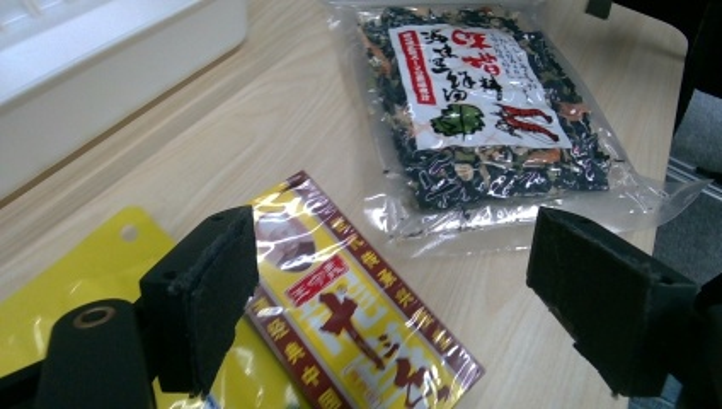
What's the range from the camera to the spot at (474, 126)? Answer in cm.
22.1

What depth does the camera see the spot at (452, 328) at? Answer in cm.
17.4

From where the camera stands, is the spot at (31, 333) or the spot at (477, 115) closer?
spot at (31, 333)

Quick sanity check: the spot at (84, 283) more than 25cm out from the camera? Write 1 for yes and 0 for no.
0

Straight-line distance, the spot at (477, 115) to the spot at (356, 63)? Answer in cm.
9.4

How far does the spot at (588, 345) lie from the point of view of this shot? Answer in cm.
7.7

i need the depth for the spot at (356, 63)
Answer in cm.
26.3

